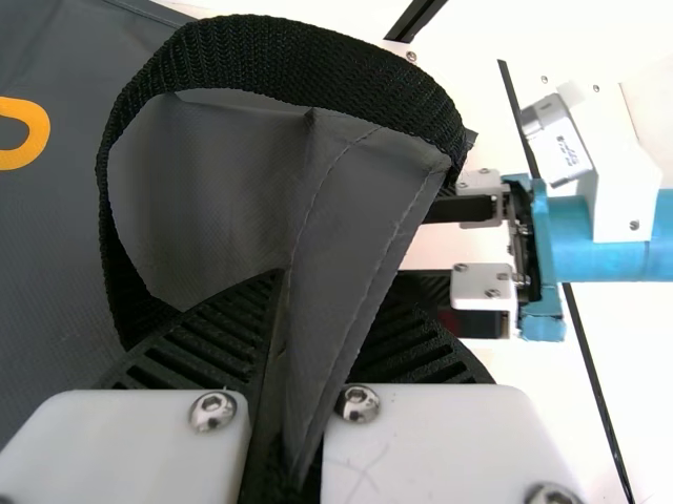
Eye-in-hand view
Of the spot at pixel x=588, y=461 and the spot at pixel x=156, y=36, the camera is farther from the spot at pixel x=588, y=461.
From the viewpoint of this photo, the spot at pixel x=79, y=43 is 332 mm away.
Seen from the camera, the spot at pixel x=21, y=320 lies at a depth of 274 mm.
